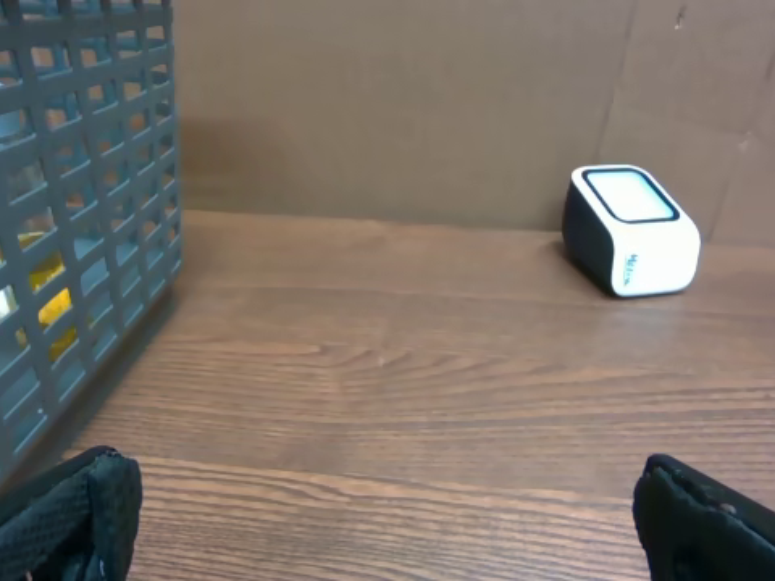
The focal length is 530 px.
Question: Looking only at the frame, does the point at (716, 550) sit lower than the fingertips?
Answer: Yes

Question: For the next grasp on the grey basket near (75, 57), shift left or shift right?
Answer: Left

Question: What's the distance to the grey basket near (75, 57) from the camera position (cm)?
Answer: ~24.9 centimetres

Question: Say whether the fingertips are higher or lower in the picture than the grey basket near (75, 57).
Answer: Lower

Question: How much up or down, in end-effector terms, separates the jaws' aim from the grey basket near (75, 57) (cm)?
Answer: Up: 6.4 centimetres

